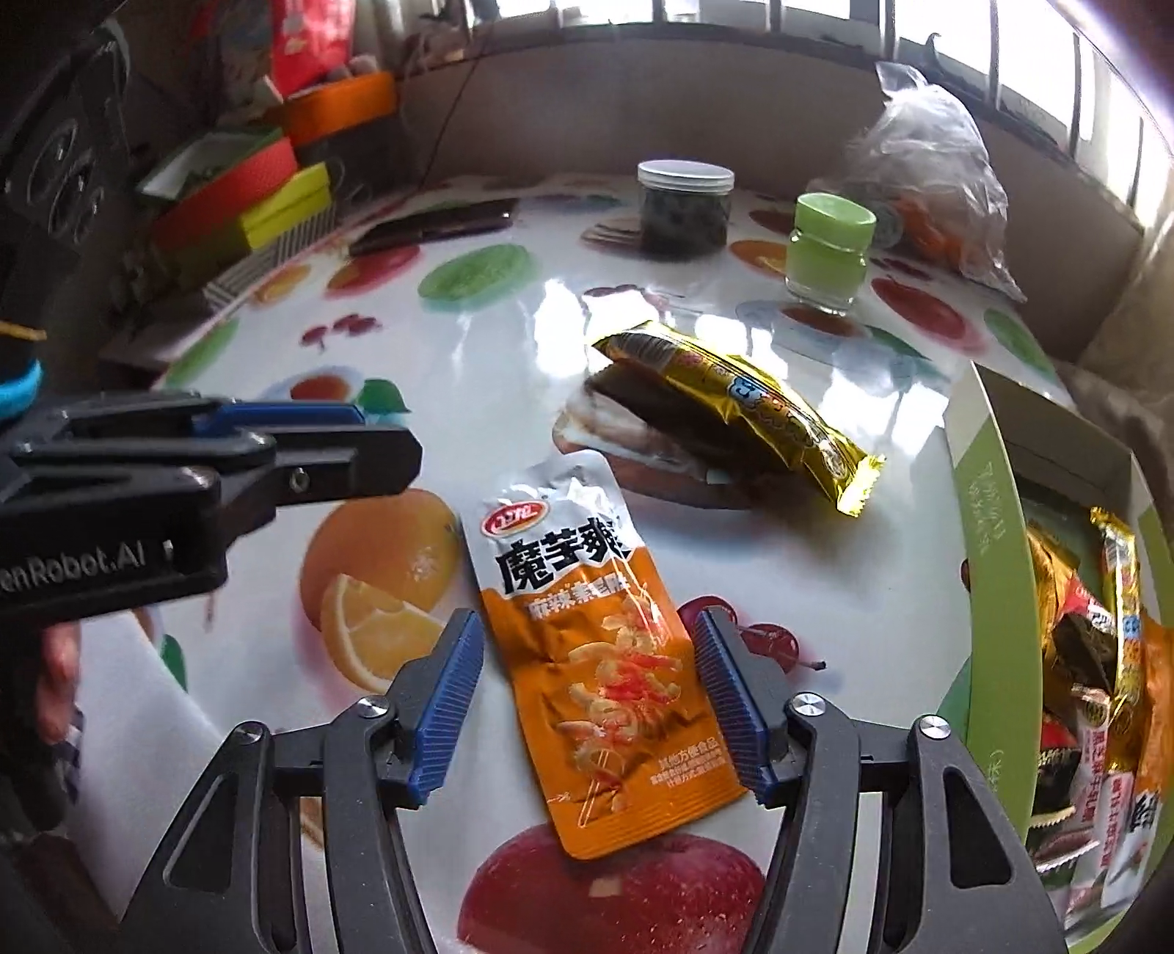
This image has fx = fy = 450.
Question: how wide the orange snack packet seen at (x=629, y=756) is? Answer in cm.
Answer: About 5.0 cm.

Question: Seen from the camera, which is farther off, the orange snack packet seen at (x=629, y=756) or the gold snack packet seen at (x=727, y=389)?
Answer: I think the gold snack packet.

